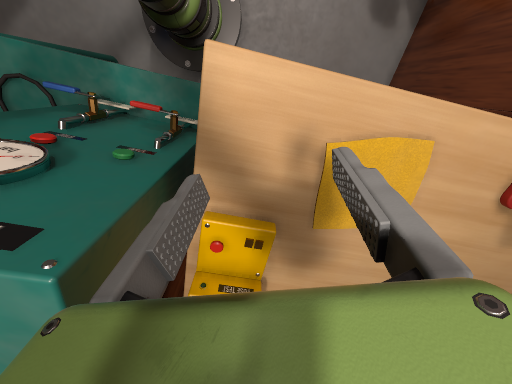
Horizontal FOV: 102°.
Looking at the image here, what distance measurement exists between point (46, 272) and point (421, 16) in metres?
1.424

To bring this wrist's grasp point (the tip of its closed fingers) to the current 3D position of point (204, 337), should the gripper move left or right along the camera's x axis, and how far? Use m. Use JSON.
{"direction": "left", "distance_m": 0.017}

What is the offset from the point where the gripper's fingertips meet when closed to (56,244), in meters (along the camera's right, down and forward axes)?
(-0.157, 0.052, 0.009)

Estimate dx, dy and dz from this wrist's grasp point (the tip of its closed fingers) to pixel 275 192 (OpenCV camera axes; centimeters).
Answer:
(2.4, 1.3, 17.9)

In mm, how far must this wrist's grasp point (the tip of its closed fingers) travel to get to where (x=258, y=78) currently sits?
165

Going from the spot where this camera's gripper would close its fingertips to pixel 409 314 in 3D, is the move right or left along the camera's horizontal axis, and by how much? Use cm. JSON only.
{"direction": "right", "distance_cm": 2.1}

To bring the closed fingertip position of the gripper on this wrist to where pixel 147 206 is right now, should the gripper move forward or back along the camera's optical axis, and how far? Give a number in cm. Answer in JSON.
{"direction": "forward", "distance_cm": 10.9}

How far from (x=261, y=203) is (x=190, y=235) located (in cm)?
22.0

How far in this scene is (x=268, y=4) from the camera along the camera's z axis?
0.894m

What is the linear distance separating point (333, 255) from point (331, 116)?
25.1cm

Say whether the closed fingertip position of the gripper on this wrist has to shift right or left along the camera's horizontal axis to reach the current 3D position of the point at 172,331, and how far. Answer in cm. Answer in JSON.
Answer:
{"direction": "left", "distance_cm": 2.4}

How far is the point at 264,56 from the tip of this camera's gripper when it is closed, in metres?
0.176

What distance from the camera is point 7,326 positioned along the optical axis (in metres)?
0.153

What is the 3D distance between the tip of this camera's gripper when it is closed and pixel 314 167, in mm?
181

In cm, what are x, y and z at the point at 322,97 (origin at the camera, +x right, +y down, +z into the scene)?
(8.5, -12.0, 26.2)

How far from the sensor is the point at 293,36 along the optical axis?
0.946m

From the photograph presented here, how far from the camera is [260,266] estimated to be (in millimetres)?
361

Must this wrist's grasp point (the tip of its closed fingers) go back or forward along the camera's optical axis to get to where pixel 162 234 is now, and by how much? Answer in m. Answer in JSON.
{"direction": "back", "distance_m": 0.049}

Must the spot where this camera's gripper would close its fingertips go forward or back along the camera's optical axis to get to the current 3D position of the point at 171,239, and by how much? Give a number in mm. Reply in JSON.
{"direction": "back", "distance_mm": 45}

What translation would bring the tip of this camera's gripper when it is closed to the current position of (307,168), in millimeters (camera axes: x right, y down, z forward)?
(70, -22, 161)
